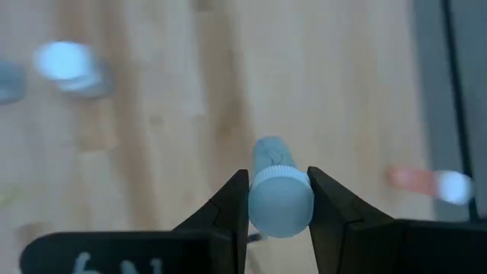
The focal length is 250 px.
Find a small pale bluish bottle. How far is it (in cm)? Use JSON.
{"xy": [281, 196], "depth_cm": 8.9}
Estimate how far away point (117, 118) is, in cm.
33.2
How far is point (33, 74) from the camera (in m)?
0.308
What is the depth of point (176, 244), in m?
0.036
